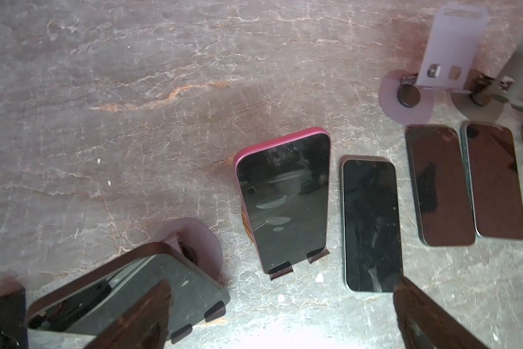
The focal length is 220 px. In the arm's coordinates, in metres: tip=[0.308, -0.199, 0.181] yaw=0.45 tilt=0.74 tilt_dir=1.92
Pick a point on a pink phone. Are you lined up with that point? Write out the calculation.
Pink phone: pixel (282, 200)
Where the gripper would land if lowered straight down: (268, 258)
Gap right in the picture ≈ 0.007 m
Gap up in the picture ≈ 0.045 m
Picture right, in the arm's axes = (cos(yaw), sin(yaw)) = (cos(0.45), sin(0.45)) = (0.900, 0.435)
Picture up, in the arm's axes = (-sin(yaw), cos(yaw)) = (-0.435, 0.900)
Move = gap right · picture right + gap up · picture up = 0.007 · (0.900, 0.435) + 0.045 · (-0.435, 0.900) = (-0.013, 0.044) m
Target = tip + move = (0.308, -0.199) + (-0.013, 0.044) = (0.295, -0.155) m
Length of the move = √((-0.013)² + 0.044²) = 0.046 m
Lined up (within 0.02 m)? 0.046 ≥ 0.02, so no
